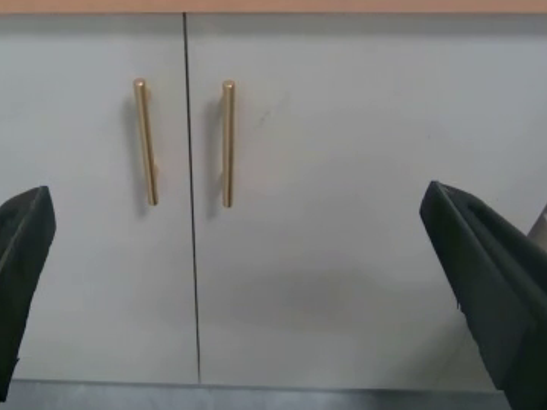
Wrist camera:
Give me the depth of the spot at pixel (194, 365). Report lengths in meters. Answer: 0.783 meters
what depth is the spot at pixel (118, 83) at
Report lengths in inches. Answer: 17.5 inches
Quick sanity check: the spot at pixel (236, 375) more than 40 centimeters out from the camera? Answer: Yes
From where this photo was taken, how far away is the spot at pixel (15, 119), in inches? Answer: 18.3 inches
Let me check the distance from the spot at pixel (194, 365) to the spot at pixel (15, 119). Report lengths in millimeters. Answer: 482 millimeters
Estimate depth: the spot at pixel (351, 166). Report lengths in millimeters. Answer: 530 millimeters
